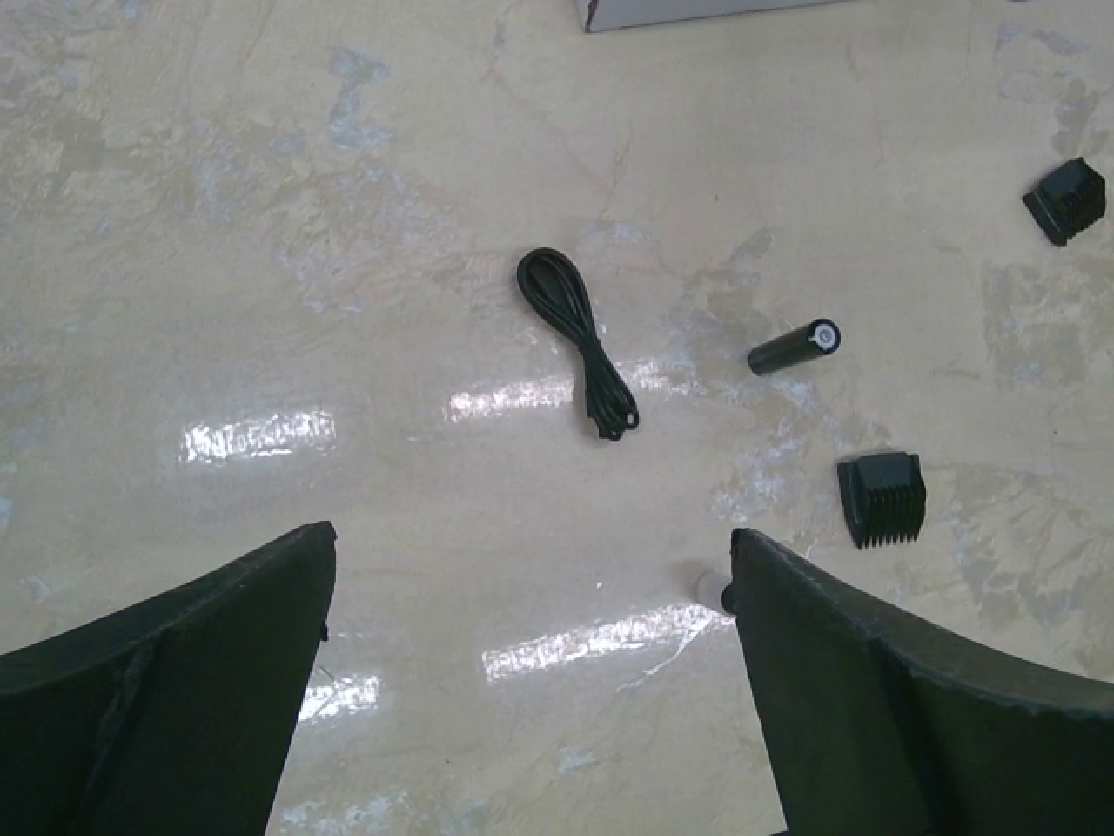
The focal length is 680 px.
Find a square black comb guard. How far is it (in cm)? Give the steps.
Position in the image: (883, 492)
Opposite edges: (877, 456), (890, 542)
Size in the image = √((890 − 877)² + (542 − 456)²) = 87 px
Physical size ≈ 5.2 cm
Depth = focal length × physical size ÷ size in the image = 680 × 5.2 ÷ 87 = 40.6 cm
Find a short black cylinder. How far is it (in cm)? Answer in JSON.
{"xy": [813, 340], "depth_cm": 33.2}
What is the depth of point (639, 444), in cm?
37.7
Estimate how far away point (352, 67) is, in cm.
36.4
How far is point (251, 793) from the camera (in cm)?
10.7
